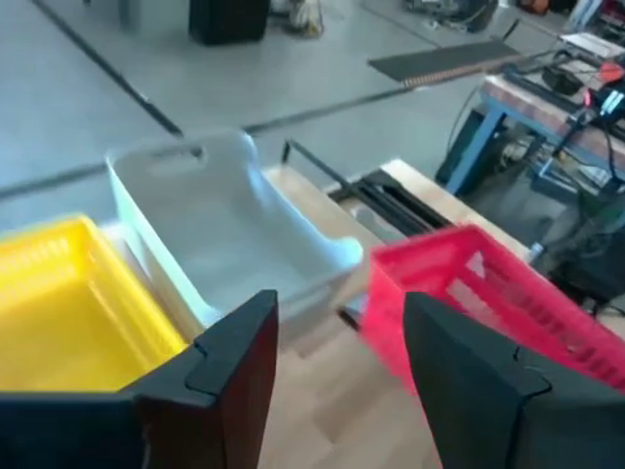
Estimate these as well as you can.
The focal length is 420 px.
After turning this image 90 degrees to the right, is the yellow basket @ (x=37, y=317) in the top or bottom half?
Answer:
top
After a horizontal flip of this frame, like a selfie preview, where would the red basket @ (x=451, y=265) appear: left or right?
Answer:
left
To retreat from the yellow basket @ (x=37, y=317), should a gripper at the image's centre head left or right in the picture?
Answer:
right
